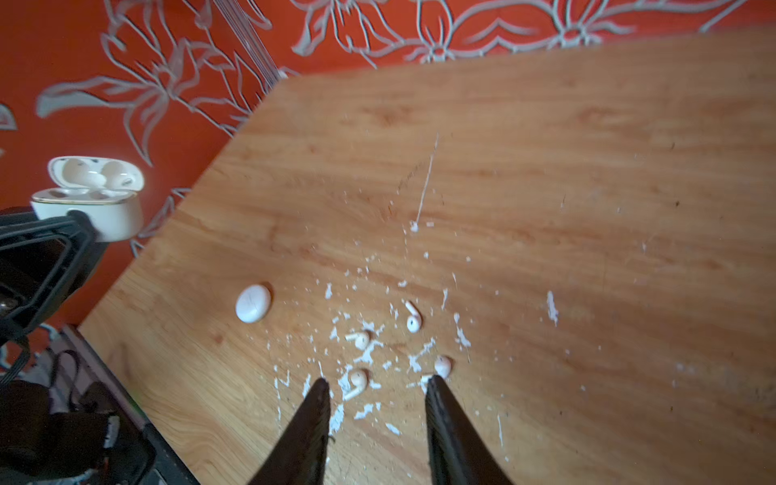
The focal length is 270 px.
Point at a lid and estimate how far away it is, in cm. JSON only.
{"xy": [74, 172], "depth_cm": 18.6}
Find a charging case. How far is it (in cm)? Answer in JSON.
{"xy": [101, 184], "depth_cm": 19.3}
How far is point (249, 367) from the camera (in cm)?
34.6
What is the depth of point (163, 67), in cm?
60.6
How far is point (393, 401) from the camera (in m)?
0.271
